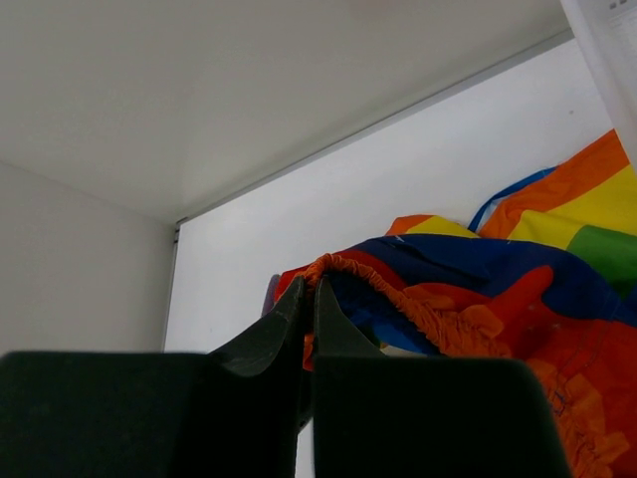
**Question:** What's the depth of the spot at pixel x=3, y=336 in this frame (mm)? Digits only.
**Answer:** 671

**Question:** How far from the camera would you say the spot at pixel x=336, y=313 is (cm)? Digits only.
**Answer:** 11

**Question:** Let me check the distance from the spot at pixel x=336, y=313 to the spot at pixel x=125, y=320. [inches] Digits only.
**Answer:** 35

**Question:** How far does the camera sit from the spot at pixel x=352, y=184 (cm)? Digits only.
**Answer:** 67

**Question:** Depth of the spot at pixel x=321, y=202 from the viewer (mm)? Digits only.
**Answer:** 704

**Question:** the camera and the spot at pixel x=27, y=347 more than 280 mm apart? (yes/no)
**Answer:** yes

